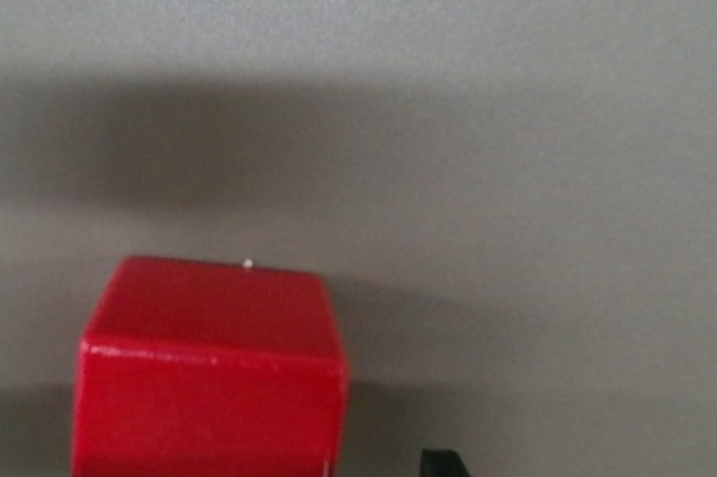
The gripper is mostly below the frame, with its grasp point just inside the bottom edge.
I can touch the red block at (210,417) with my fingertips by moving 0 centimetres right, 2 centimetres up and 3 centimetres back.
